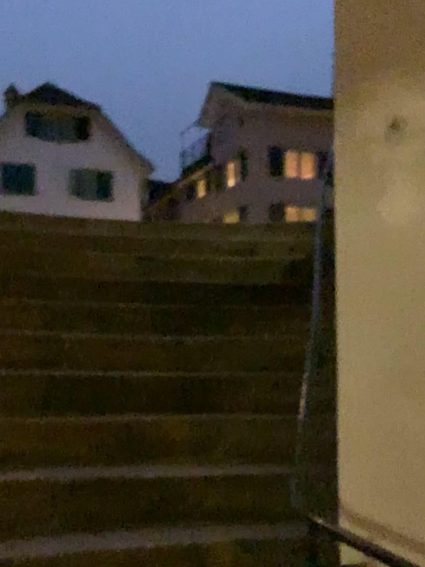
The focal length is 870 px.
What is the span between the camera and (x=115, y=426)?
3.26m

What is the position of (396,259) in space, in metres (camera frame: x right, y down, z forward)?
(0.33, -0.04, 1.61)

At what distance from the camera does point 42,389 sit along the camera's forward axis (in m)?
3.43

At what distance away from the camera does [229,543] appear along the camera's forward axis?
2.66 metres

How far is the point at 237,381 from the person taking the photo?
3742mm

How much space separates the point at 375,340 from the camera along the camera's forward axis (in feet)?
5.40

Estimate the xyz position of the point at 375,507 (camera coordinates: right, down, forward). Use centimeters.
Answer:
(30, 41, 161)

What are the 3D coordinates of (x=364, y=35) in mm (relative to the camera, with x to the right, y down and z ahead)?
(291, -478, 1728)

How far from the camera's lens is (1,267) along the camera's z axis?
4581 millimetres

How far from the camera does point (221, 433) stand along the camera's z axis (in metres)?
3.30

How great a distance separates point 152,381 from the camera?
12.0 ft

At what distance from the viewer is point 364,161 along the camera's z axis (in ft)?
5.61
